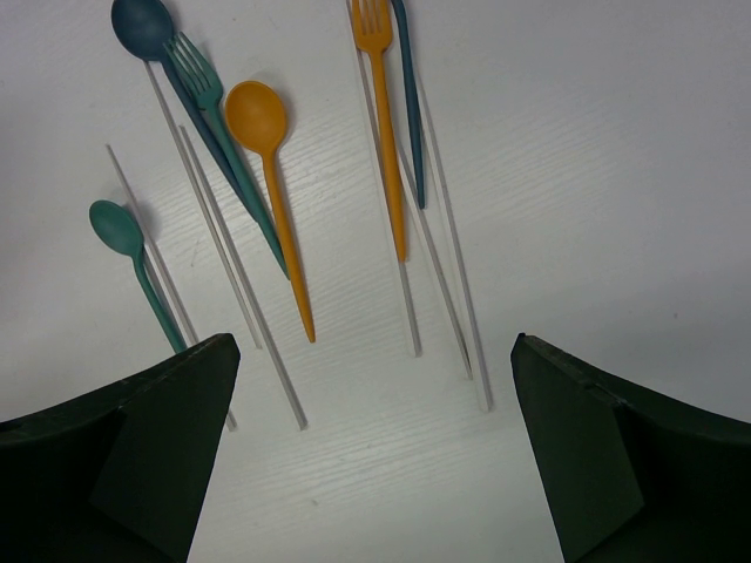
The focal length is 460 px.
Looking across the image horizontally, which side of the blue knife at pixel (x=411, y=106) are the gripper fingers on?
A) right
B) left
B
Measured against the blue knife at pixel (x=411, y=106), does the teal fork at pixel (x=200, y=76) sit left or right in the frame?
A) right
B) left
B
i'm wondering: would 100 mm forward take the fingertips past the blue knife at pixel (x=411, y=106)?
A) Yes
B) No
B
